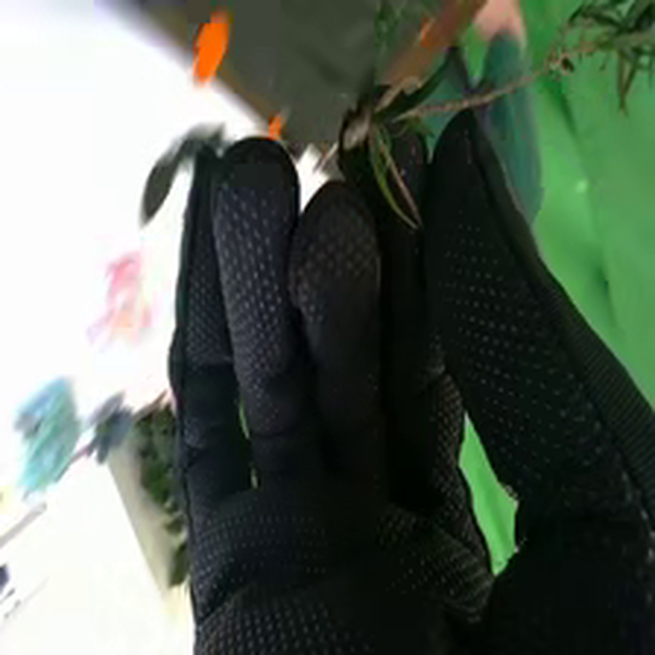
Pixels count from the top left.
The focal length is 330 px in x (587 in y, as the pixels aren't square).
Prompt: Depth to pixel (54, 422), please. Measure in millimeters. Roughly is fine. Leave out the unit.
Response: 212

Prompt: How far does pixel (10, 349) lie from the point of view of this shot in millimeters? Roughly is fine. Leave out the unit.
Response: 165

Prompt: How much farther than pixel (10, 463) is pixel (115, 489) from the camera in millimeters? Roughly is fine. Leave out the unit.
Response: 2434

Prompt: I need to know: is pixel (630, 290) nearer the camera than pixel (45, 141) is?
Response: No

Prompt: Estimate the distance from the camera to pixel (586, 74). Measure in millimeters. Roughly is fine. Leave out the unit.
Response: 1135

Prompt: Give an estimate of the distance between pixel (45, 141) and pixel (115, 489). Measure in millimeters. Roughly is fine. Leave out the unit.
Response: 3165

